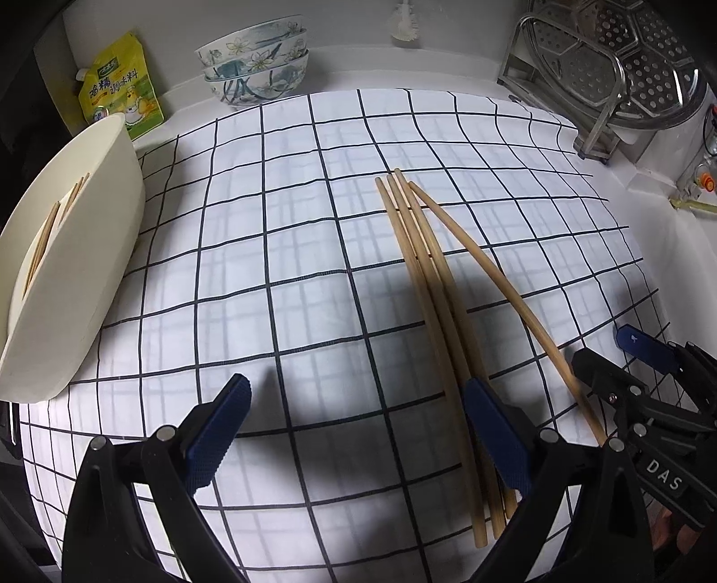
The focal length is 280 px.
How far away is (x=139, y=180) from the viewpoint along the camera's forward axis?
0.153 m

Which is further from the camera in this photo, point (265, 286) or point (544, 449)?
point (265, 286)

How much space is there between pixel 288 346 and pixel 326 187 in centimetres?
11.3

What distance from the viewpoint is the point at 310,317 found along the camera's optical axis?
14.2 centimetres

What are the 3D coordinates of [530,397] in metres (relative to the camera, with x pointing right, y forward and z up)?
(0.097, 0.125, -0.054)

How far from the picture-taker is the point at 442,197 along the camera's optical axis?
0.181m

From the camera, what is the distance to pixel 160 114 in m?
0.241

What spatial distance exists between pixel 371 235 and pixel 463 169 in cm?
10.8

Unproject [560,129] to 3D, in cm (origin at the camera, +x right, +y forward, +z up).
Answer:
(24.1, 21.1, 20.3)

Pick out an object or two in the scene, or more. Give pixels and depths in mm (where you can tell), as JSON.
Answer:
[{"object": "cream holder", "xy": [67, 269]}, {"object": "cream container", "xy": [90, 278]}, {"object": "checked cloth", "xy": [269, 251], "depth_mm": 158}]

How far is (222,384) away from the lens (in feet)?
0.414

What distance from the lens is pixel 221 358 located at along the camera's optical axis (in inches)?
5.19

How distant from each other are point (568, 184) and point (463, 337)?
218 millimetres

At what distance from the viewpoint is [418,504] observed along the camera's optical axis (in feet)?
0.341

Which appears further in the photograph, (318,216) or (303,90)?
(303,90)

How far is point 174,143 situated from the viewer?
19.9 centimetres

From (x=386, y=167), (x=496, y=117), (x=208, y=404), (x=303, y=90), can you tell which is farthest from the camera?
(x=303, y=90)

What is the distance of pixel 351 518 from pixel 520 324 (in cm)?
14.0
